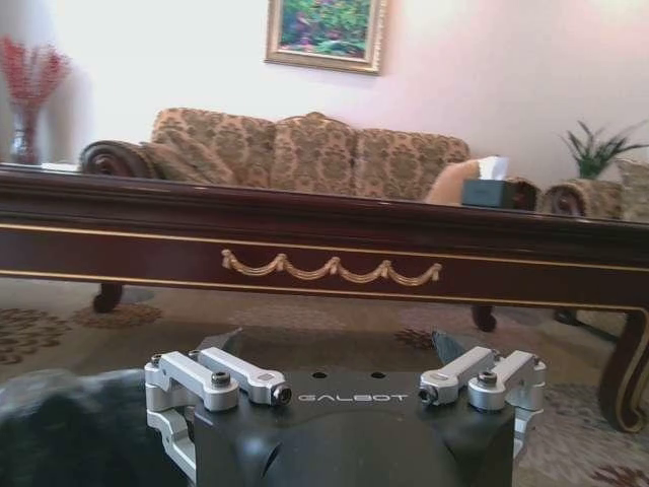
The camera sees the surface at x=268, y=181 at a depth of 2.47 m.
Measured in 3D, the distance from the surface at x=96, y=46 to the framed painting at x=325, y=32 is 1.51 m.
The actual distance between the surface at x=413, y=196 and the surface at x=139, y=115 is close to 1.91 m.
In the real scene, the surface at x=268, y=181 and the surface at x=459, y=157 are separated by 1.25 m, point to point.
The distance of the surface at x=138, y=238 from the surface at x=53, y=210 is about 0.16 m.
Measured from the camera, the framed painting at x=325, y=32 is 2.70 m away.
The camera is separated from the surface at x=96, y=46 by 2.59 m.
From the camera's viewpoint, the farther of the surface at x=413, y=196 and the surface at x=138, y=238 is the surface at x=413, y=196.
